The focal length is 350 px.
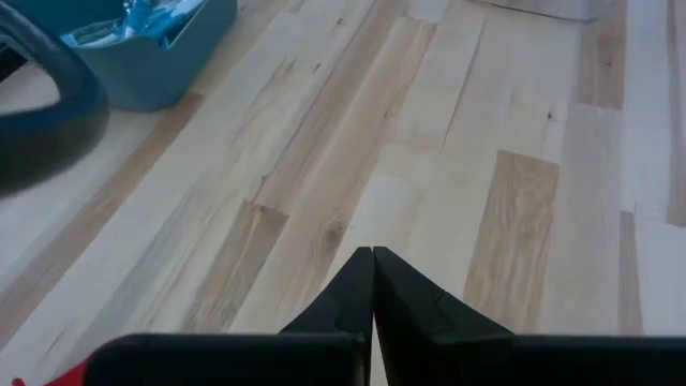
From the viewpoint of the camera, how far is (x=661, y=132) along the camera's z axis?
0.280 meters

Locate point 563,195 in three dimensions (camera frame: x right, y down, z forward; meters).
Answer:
(0.162, -0.001, 0.257)

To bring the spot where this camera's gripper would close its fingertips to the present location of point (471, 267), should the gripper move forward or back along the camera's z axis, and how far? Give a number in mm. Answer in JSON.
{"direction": "forward", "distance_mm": 124}

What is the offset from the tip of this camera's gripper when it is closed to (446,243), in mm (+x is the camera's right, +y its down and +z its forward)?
(61, 14, 134)

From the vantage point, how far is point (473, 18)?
369 mm

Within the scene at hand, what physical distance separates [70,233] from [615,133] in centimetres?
44.2

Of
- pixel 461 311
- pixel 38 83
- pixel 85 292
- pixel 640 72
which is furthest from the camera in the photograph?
pixel 38 83

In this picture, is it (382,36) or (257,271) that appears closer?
(257,271)

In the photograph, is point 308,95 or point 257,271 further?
point 308,95

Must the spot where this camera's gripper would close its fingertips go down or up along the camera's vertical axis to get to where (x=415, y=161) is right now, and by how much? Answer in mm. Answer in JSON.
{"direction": "up", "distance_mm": 47}

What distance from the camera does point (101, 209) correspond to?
274 mm

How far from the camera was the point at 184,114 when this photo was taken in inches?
12.69

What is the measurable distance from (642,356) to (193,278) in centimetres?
25.0

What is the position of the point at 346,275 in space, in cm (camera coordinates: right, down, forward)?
(0.0, 1.9, 8.3)

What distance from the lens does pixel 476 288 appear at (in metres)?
0.226

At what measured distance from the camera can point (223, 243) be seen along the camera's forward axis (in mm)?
253

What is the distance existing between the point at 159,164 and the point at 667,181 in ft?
1.316

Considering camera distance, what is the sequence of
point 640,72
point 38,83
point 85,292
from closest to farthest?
point 85,292, point 640,72, point 38,83

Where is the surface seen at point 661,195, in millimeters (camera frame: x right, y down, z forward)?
(232, -1, 252)

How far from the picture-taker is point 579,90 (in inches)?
12.13

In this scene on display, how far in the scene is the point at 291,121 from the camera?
12.18 inches

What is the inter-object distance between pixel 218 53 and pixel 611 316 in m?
0.404

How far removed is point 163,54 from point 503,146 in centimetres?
29.3

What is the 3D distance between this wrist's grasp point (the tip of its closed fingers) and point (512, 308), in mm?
155

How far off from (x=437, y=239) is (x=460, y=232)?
0.017 metres

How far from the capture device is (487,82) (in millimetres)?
320

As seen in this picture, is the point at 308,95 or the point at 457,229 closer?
the point at 457,229
